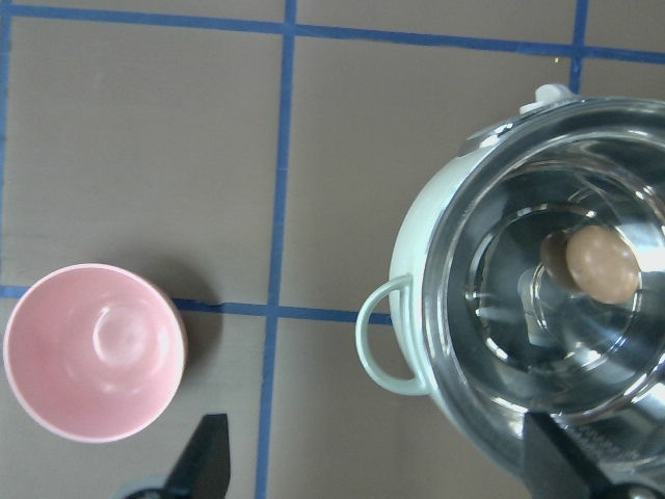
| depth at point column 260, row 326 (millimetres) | 400 |
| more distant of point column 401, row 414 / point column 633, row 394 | point column 401, row 414 |
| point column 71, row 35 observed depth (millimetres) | 393 |
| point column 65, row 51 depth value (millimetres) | 393 |
